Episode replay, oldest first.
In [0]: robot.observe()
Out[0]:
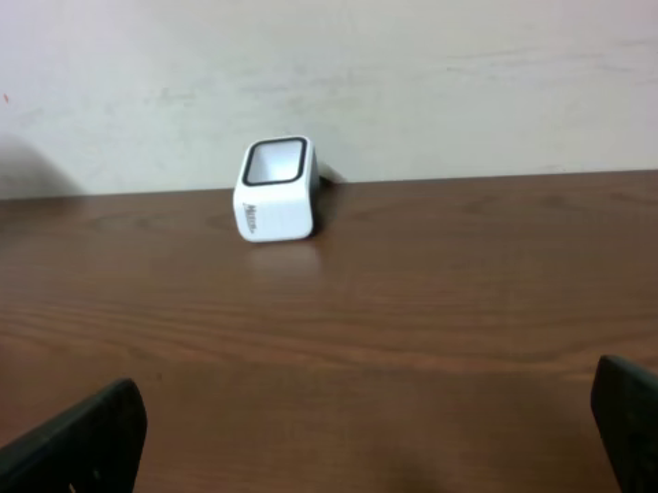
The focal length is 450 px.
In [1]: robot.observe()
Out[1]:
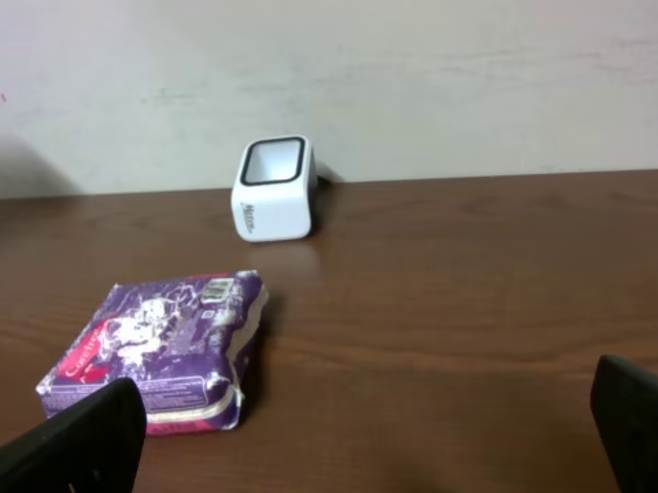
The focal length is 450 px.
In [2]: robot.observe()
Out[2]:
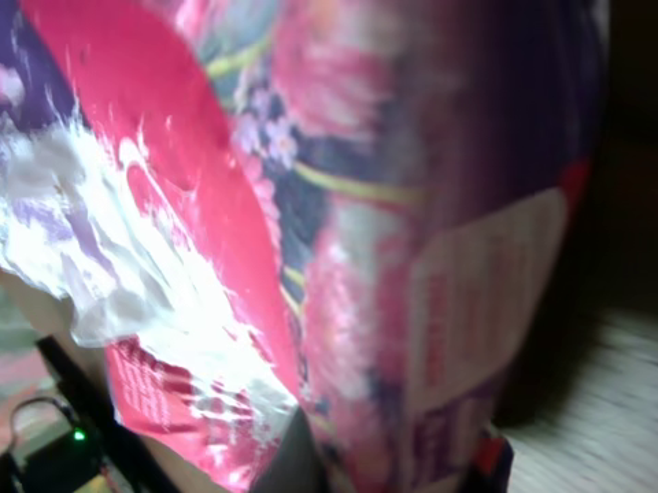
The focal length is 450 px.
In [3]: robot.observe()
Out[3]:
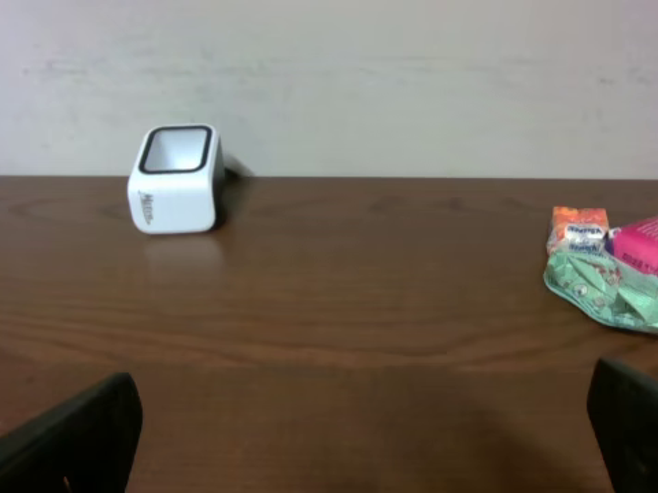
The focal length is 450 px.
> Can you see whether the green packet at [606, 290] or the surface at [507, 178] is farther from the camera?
That would be the surface at [507, 178].
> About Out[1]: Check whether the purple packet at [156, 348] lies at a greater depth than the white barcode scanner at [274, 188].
No
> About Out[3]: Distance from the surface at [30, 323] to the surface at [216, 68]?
Looks like 0.358 meters.
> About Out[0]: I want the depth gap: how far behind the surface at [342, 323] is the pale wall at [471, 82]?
Something like 0.147 meters.
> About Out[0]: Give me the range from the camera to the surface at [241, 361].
The surface at [241, 361] sits about 0.361 meters away.
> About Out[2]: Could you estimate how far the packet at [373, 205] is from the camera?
It's about 0.059 meters away.
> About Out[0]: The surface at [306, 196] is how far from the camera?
0.485 meters.
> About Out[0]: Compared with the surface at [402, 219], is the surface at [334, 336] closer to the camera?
Yes
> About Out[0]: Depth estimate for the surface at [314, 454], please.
I'd say 0.277 meters.
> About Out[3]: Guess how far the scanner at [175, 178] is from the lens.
Around 0.476 meters.
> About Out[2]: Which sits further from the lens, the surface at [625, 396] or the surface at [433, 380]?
The surface at [625, 396] lies farther out.
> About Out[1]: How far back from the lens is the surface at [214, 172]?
About 0.683 meters from the camera.
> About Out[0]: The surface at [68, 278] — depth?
Approximately 0.526 meters.
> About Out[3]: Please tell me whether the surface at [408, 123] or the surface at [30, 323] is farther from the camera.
The surface at [408, 123], it's more distant.
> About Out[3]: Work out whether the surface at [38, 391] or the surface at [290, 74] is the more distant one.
The surface at [290, 74] is further.
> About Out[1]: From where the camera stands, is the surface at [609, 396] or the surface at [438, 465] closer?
Should be the surface at [609, 396].
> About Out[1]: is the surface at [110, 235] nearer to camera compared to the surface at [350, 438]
No
